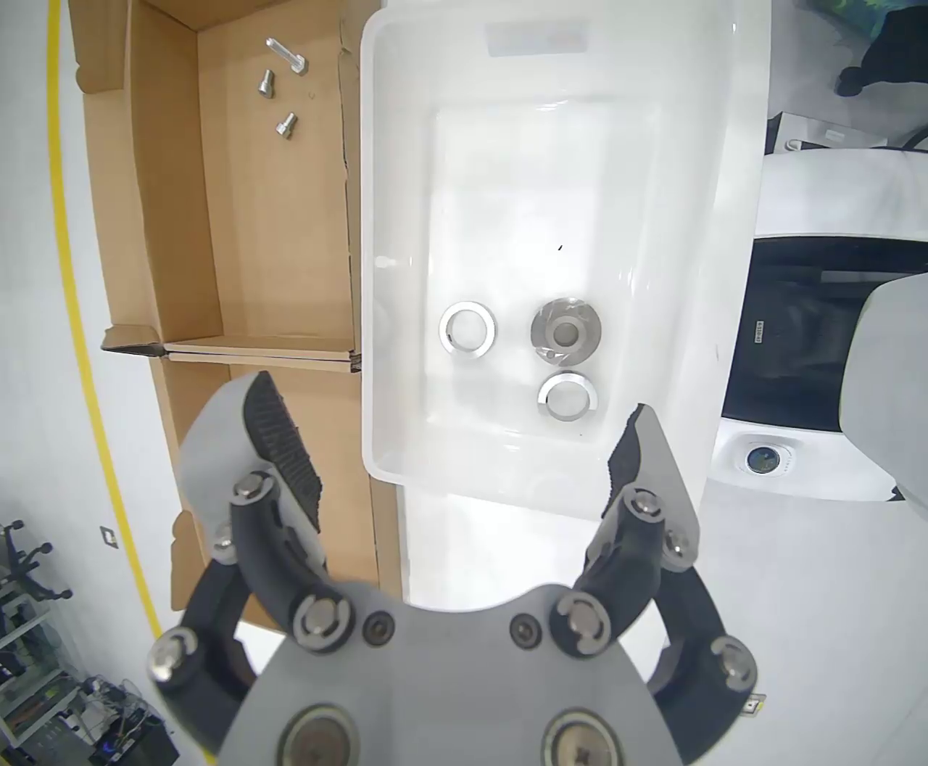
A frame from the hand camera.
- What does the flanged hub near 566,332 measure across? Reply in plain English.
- The flanged hub near 566,332 is roughly 5.6 centimetres across.
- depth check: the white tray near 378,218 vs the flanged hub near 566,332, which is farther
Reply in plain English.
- Comparing the flanged hub near 566,332 and the white tray near 378,218, the more distant object is the flanged hub.
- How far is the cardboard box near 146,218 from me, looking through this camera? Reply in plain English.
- Looking through the camera, the cardboard box near 146,218 is about 30.1 centimetres away.
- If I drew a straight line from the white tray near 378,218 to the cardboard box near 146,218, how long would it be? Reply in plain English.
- The white tray near 378,218 and the cardboard box near 146,218 are 25.0 centimetres apart.
